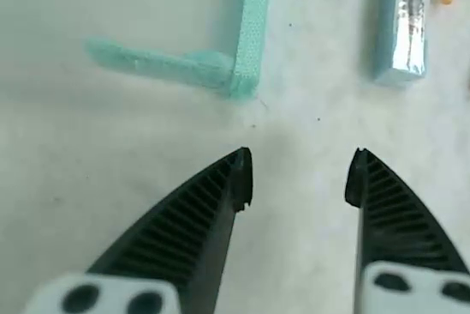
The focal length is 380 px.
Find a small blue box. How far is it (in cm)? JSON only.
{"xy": [402, 44], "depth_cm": 19.2}
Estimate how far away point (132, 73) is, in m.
0.19
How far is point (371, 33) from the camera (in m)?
0.21
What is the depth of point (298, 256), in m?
0.18
